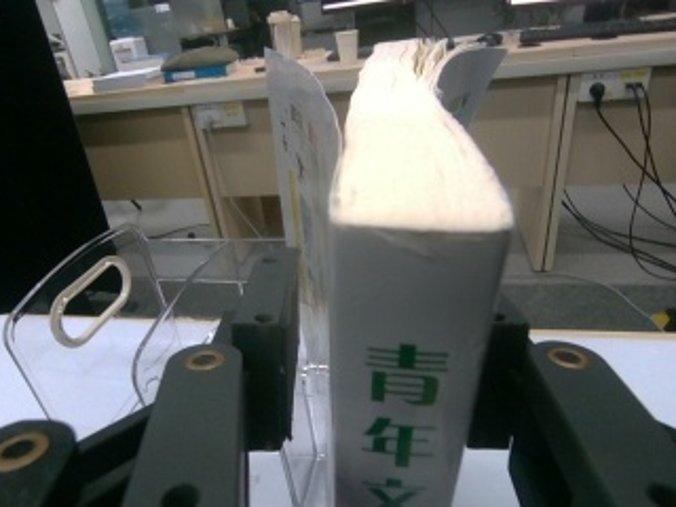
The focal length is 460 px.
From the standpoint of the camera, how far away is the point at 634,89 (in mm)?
1302

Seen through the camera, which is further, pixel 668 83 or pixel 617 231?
pixel 617 231

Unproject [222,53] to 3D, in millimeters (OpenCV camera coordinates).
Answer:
(-419, -724, 1645)

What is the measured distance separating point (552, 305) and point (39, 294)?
1.507 meters

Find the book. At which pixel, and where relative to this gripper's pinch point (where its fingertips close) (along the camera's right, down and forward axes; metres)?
(415, 317), offset (0.006, 0.002, -0.053)

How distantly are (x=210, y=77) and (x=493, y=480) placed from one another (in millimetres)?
1599

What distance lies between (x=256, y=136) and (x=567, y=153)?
992 millimetres

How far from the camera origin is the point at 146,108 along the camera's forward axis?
62.02 inches

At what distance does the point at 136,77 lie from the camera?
158.9 centimetres

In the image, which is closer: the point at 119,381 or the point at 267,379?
the point at 267,379

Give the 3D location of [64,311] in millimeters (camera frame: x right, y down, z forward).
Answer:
(-192, 41, 312)

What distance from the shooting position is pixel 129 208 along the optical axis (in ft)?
8.409

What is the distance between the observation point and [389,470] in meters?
0.075

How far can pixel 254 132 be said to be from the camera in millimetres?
1557

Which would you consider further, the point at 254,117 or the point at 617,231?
the point at 617,231

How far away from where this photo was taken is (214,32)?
4.711 metres

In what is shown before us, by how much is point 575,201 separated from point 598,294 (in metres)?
0.691

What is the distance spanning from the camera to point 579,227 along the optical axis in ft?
6.292
